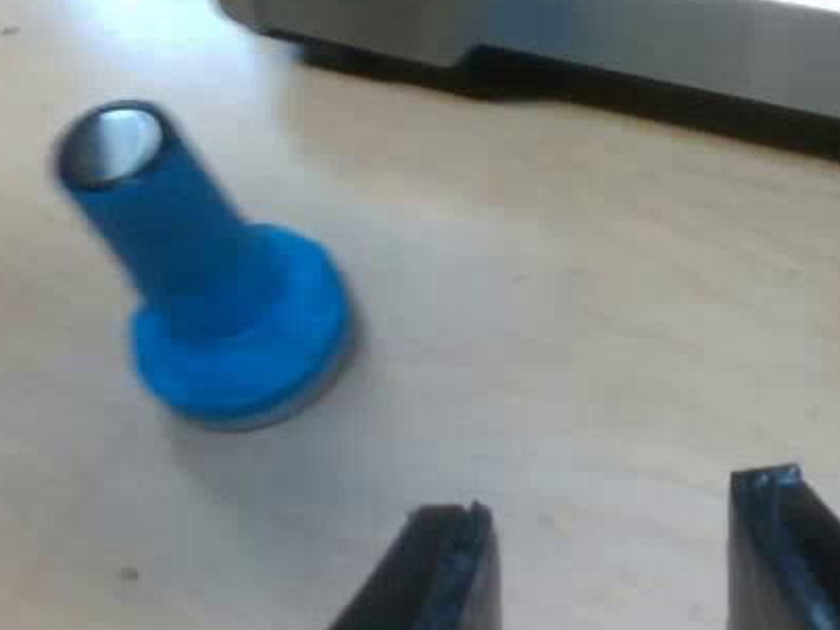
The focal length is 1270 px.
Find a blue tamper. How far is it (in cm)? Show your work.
Position in the image: (244, 318)
Edges: (147, 103), (278, 419)
Apparent size = sqrt((278 - 147)^2 + (419 - 103)^2) = 342 px
Physical size: about 7.6 cm
Distance = focal length * physical size / apparent size = 1270 * 7.6 / 342 = 28.2 cm
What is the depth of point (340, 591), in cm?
26.2
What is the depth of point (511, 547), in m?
0.261
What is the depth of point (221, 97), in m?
0.353
